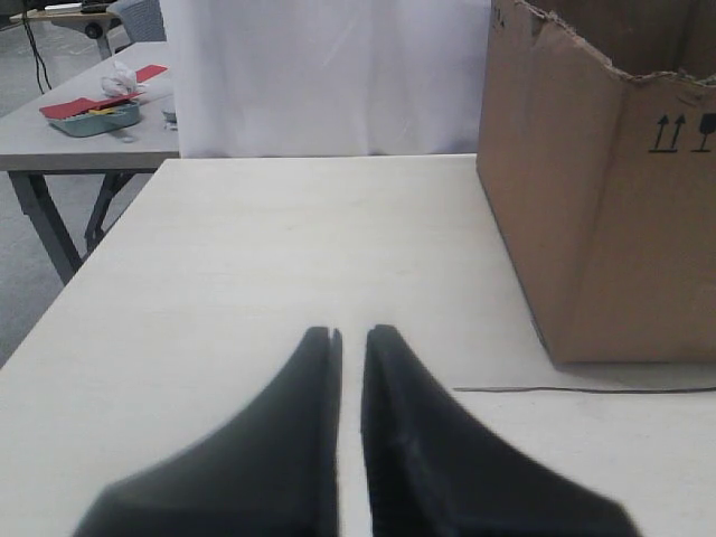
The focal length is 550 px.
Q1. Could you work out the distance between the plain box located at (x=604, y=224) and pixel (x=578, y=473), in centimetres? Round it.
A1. About 13 centimetres apart.

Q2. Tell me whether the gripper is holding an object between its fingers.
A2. No, there is nothing between the gripper's fingers.

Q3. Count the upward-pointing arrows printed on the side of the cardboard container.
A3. There are two upward-pointing arrows printed on it.

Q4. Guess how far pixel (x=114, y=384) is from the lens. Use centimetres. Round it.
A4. It's about 39 centimetres away.

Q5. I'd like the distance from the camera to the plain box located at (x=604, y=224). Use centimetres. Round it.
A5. Maybe 29 centimetres.

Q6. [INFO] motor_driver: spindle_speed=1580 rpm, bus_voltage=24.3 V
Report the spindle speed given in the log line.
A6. The spindle speed in the log line is 1580 rpm.

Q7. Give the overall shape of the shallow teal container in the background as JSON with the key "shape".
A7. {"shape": "rectangular"}

